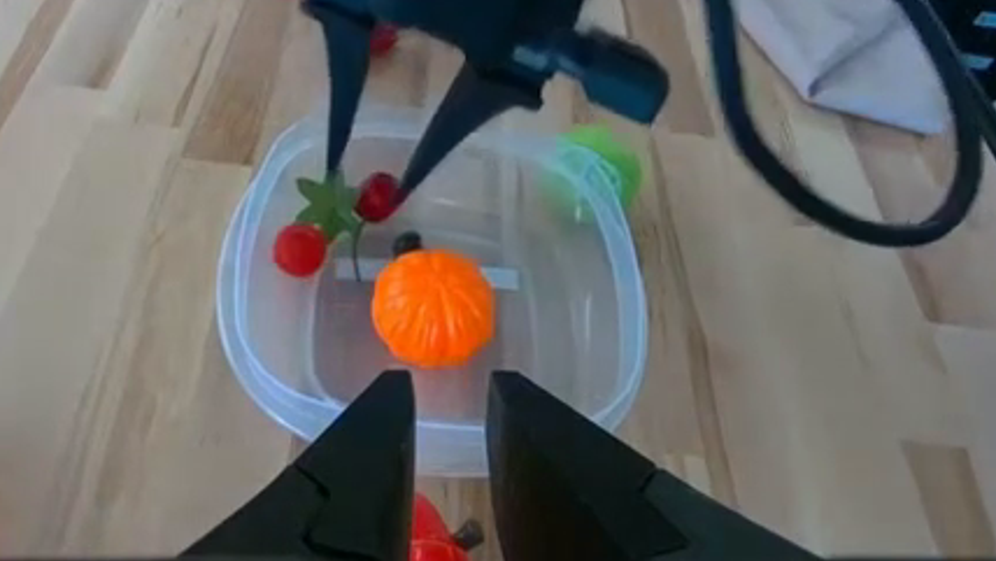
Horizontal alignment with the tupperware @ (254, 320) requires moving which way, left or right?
I'd say left.
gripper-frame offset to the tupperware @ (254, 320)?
You'd move 2.9 inches to the left, 3.0 inches down and 8.4 inches forward.
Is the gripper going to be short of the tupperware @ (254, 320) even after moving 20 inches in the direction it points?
nope
